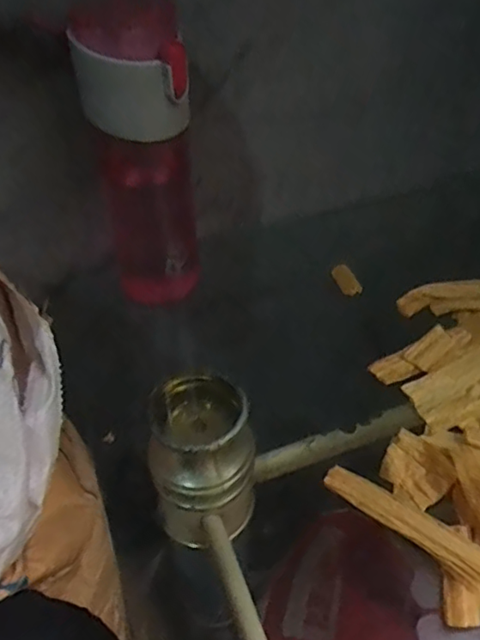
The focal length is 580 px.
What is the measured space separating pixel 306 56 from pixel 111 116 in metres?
0.189

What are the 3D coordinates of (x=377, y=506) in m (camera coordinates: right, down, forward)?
(0.081, 0.110, 0.342)

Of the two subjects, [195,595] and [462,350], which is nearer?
[462,350]

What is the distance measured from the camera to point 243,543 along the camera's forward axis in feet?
2.025

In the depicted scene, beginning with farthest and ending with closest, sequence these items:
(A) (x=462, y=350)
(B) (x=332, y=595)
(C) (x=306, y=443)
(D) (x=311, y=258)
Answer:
1. (D) (x=311, y=258)
2. (B) (x=332, y=595)
3. (C) (x=306, y=443)
4. (A) (x=462, y=350)

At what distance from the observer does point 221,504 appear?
0.439m

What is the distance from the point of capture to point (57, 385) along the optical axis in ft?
1.125

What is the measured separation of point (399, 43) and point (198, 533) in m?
0.462

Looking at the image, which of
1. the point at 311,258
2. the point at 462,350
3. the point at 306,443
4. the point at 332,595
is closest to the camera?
the point at 462,350

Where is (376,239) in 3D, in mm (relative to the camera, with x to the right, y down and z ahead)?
(150, -89, 636)

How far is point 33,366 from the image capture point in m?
0.350

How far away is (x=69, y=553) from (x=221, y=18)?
0.406m

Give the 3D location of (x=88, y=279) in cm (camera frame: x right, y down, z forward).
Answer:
(-13.3, -3.6, 51.4)

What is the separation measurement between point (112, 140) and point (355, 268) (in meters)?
0.320

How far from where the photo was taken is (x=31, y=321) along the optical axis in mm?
357

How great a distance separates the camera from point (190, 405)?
44.2 cm

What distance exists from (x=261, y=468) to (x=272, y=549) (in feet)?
0.602

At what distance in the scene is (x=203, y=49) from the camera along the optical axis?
454 mm

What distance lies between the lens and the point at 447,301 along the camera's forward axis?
473mm

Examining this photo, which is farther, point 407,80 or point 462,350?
point 407,80

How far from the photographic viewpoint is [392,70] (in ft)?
1.768

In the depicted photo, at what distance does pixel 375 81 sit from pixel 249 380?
13.27 inches

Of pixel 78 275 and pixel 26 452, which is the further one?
pixel 78 275
